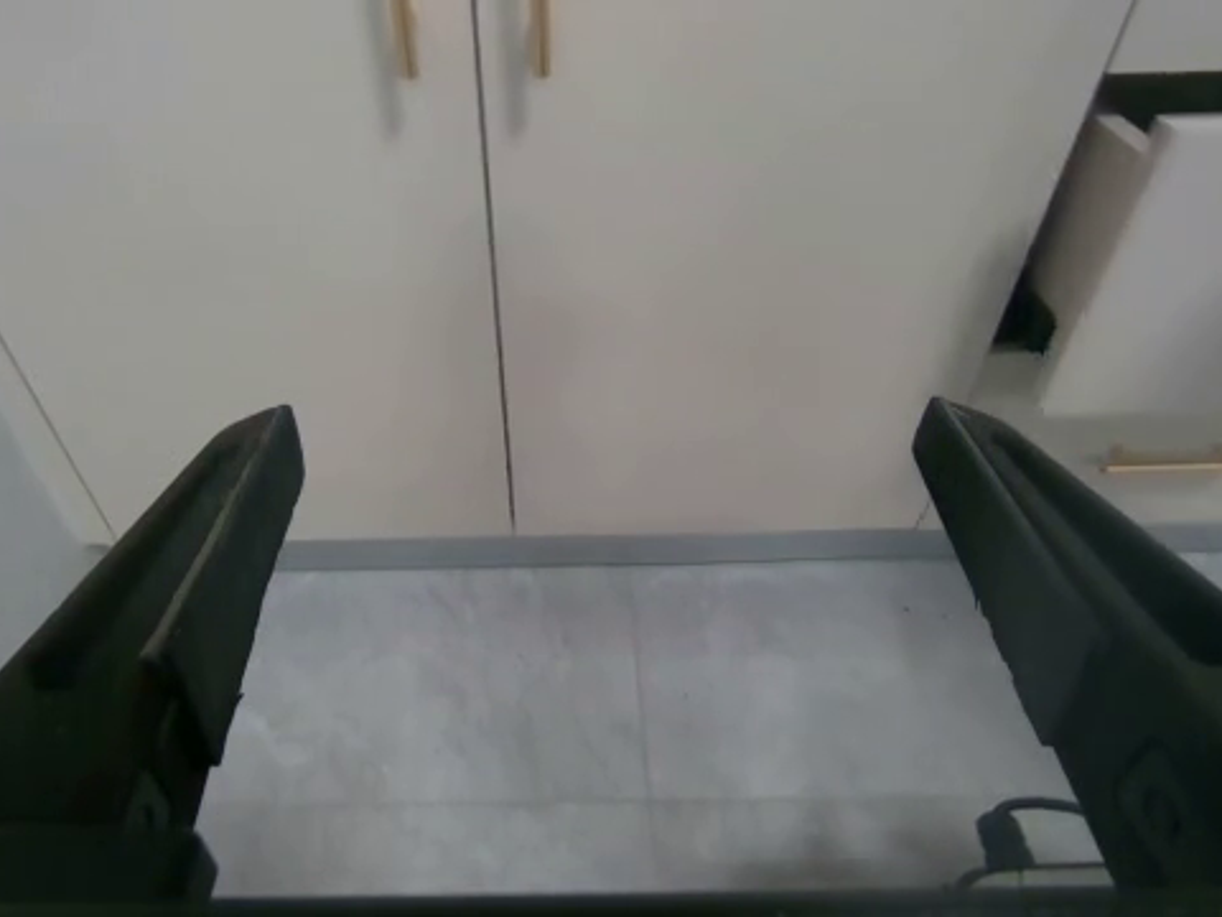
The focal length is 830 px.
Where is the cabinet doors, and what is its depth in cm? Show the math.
Pixel: (709, 255)
Endpoints: (497, 266), (1017, 266)
Span in the image = 1017 - 497 = 520 px
Physical span ≈ 41.0 cm
Depth = focal length · physical span / span in the image = 830 · 41.0 / 520 = 65.4 cm
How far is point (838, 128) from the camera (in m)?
0.566
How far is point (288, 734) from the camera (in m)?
0.833
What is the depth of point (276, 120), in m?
0.549
